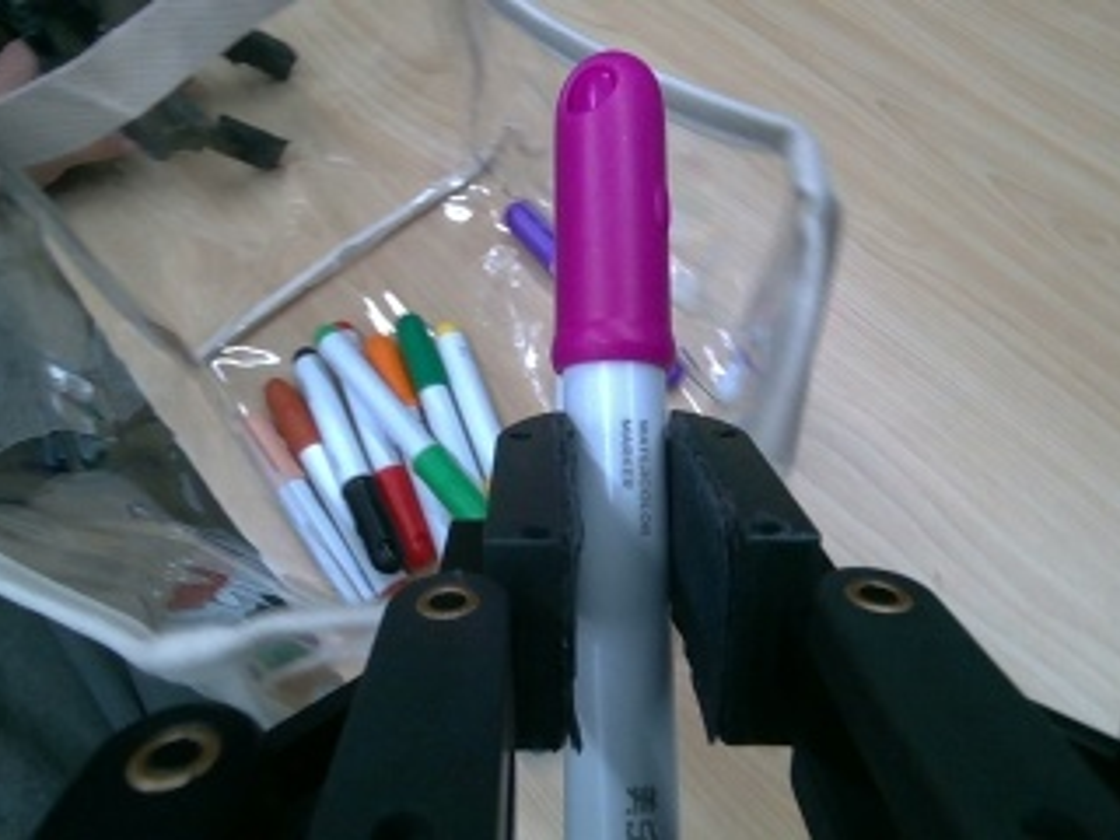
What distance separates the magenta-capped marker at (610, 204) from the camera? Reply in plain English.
The magenta-capped marker at (610, 204) is at a depth of 11.6 cm.
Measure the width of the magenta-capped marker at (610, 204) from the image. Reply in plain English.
The estimated width of the magenta-capped marker at (610, 204) is 1.7 cm.
